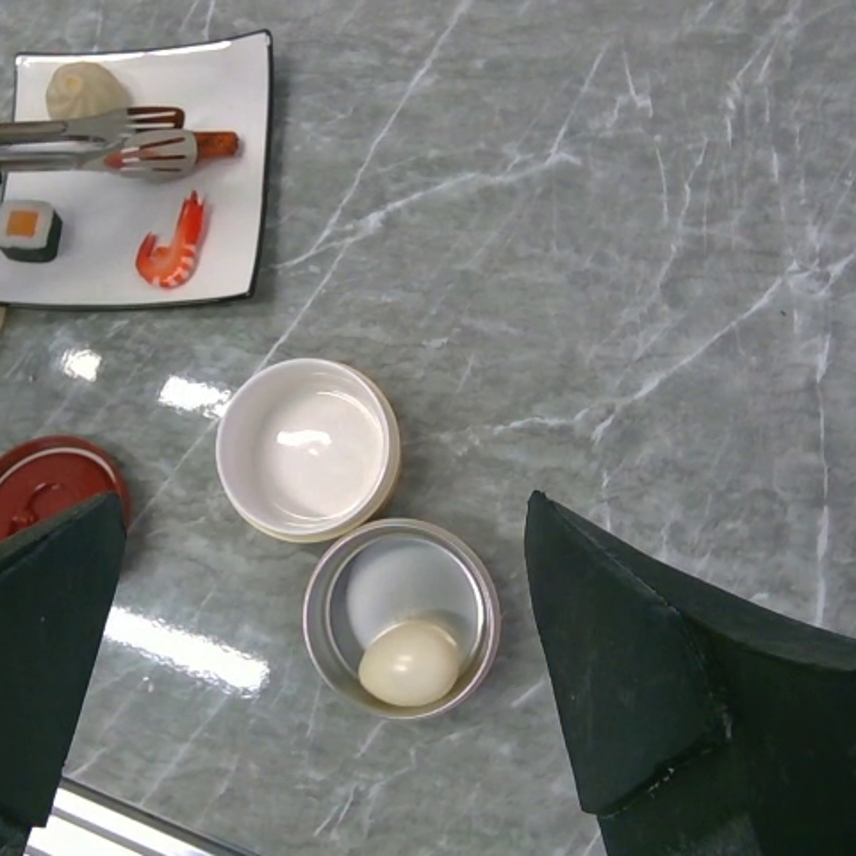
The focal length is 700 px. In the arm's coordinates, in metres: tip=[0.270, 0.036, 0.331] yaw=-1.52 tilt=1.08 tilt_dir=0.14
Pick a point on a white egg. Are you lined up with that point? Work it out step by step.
White egg: at (409, 667)
Spot straight below the gripper: (426, 547)
Offset right in the image ≈ -0.009 m
Offset up in the image ≈ -0.070 m
Image right, in the arm's axes = (cos(yaw), sin(yaw)) = (cos(-1.52), sin(-1.52)) = (0.051, -0.999)
Image up, in the arm's axes = (-sin(yaw), cos(yaw)) = (0.999, 0.051)
Move = offset right × image right + offset up × image up = -0.009 × (0.051, -0.999) + (-0.070) × (0.999, 0.051) = (-0.070, 0.005) m
Goal = tip + move = (0.270, 0.036) + (-0.070, 0.005) = (0.200, 0.041) m
Length of the move = √((-0.070)² + 0.005²) = 0.070 m
Lined up (within 0.02 m)? 0.070 ≥ 0.02, so no
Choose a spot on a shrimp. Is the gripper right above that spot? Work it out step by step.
Shrimp: at (163, 266)
Spot straight below the gripper: (426, 547)
Offset right in the image ≈ -0.185 m
Offset up in the image ≈ 0.201 m
Image right, in the arm's axes = (cos(yaw), sin(yaw)) = (cos(-1.52), sin(-1.52)) = (0.051, -0.999)
Image up, in the arm's axes = (-sin(yaw), cos(yaw)) = (0.999, 0.051)
Move = offset right × image right + offset up × image up = -0.185 × (0.051, -0.999) + 0.201 × (0.999, 0.051) = (0.191, 0.195) m
Goal = tip + move = (0.270, 0.036) + (0.191, 0.195) = (0.461, 0.231) m
Length of the move = √(0.191² + 0.195²) = 0.273 m
Lined up (within 0.02 m)? 0.273 ≥ 0.02, so no
